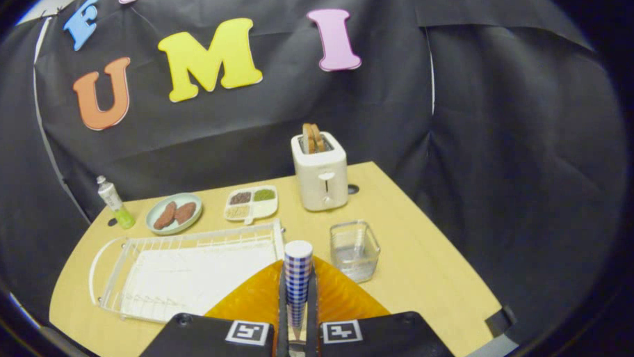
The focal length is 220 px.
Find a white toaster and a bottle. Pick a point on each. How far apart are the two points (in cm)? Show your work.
White toaster: pixel (322, 168), depth ≈ 51.2 cm
Bottle: pixel (108, 194), depth ≈ 47.8 cm
Difference across the image ≈ 62.3 cm
Depth difference = 51.2 - 47.8 = 3.4 cm
Total distance = √(difference across the image² + depth difference²) = √(62.3² + 3.4²) = 62.4 cm
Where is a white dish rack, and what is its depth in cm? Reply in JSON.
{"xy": [179, 271], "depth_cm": 39.3}
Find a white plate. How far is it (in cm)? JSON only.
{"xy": [183, 197], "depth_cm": 67.6}
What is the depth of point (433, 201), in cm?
94.6
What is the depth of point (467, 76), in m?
0.567
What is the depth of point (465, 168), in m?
0.710
